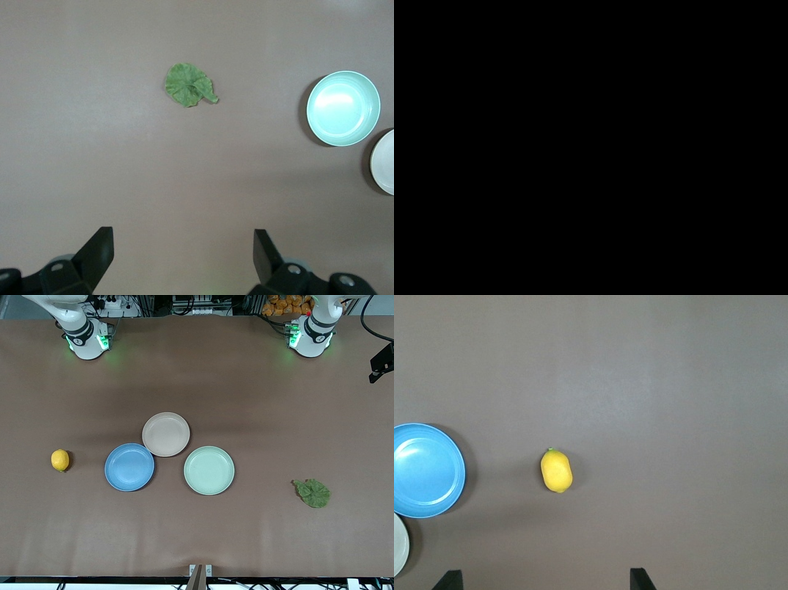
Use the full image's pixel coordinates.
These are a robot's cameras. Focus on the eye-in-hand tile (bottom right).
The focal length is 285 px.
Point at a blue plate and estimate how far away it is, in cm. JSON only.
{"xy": [417, 470], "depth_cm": 60.2}
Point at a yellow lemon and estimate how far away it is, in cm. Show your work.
Position in the image: (556, 470)
Endpoints: (550, 448), (562, 492)
Size in the image = √((562 - 550)² + (492 - 448)²) = 46 px
Physical size ≈ 9.4 cm
Depth = focal length × physical size / size in the image = 285 × 9.4 / 46 = 58.2 cm
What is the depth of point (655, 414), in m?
0.60
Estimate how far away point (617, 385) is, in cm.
59.5
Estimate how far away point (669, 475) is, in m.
0.62
